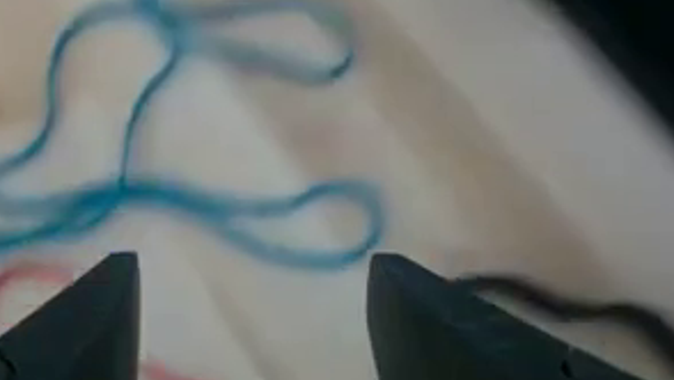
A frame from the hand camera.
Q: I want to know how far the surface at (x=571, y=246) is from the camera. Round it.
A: 27 cm
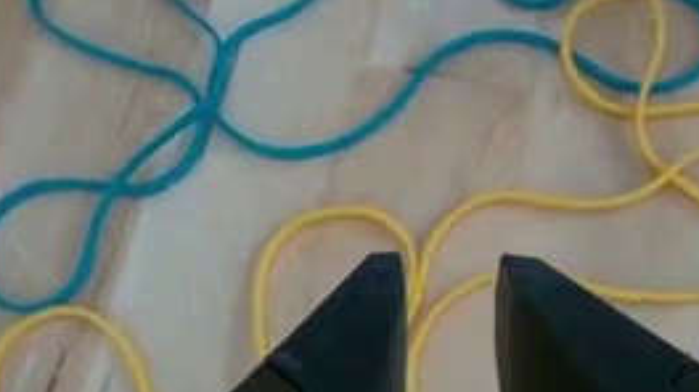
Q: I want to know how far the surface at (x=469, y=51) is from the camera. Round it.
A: 22 cm
